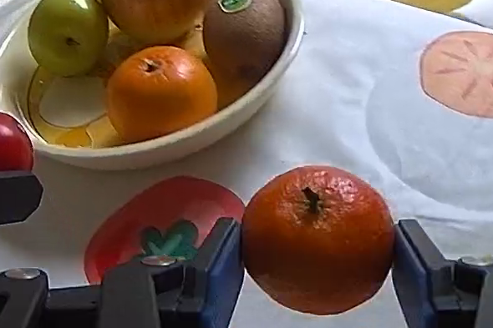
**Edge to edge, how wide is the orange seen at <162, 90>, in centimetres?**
That'd be about 5.7 centimetres.

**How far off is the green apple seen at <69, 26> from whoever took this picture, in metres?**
It's 0.357 metres away.

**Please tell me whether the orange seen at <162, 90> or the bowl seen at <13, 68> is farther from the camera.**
It's the bowl.

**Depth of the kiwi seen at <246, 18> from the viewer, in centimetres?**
Depth: 35.2 centimetres.

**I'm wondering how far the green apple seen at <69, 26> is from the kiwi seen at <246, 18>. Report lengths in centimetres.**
They're about 10.9 centimetres apart.

